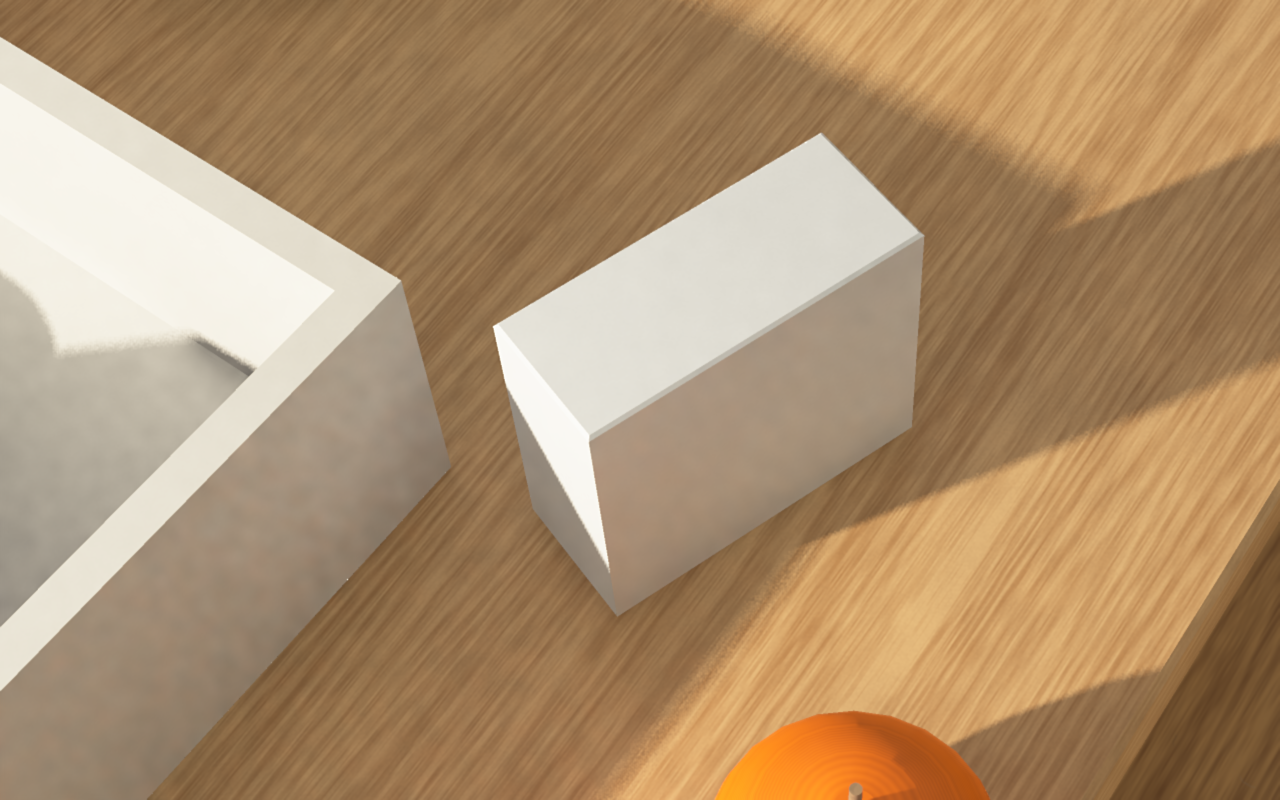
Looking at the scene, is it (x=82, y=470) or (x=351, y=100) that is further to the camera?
(x=351, y=100)

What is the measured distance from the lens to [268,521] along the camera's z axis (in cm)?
46.4

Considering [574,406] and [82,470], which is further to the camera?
[82,470]

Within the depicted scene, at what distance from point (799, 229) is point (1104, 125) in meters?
0.143

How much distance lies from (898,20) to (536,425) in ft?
0.624

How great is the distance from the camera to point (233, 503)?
44.9 cm

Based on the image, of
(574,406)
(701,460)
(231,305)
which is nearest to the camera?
(574,406)

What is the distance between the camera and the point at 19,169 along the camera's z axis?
53.5 cm

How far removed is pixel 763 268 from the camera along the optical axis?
45.4 cm

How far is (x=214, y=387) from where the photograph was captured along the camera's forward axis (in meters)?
0.536

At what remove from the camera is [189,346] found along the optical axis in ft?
1.783

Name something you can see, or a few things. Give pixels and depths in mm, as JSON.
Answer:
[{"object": "box", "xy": [716, 369], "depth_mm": 445}]

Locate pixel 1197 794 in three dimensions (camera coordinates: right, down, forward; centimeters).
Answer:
(34.2, 24.2, 133.7)

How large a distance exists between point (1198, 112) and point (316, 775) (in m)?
0.281

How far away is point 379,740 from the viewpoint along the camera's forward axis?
1.591 ft

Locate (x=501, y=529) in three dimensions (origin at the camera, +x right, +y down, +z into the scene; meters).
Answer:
(-0.033, 0.030, 0.512)

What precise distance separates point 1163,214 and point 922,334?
71 mm

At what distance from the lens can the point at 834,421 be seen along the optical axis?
493mm
